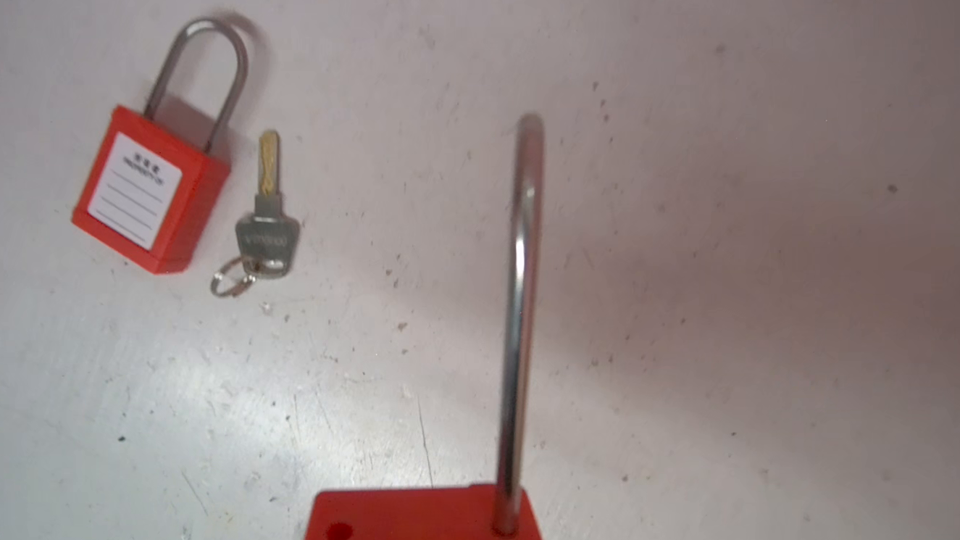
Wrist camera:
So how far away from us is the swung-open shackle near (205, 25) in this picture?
7.3in

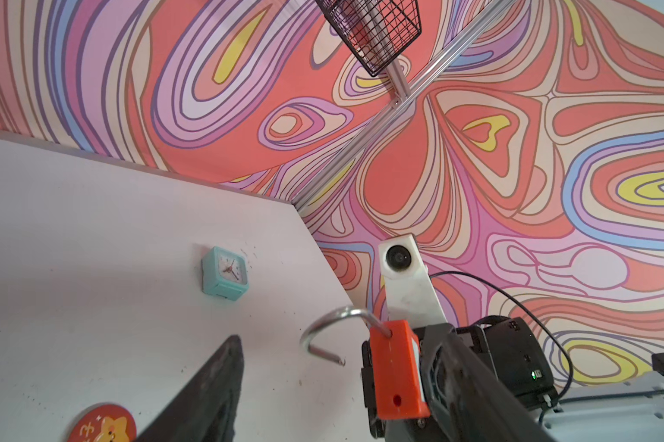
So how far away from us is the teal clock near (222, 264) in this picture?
17.1in

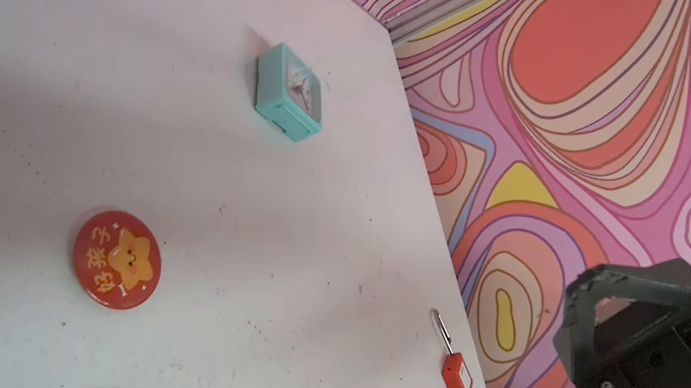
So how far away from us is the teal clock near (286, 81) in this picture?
15.8in

